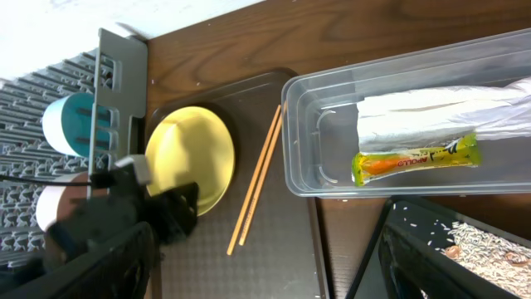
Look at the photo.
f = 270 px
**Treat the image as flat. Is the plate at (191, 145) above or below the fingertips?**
above

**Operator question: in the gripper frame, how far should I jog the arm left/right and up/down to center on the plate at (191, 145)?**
12.8 cm left, then 12.0 cm down

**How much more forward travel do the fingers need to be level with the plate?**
35.6 cm

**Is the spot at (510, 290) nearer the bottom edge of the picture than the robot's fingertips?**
yes

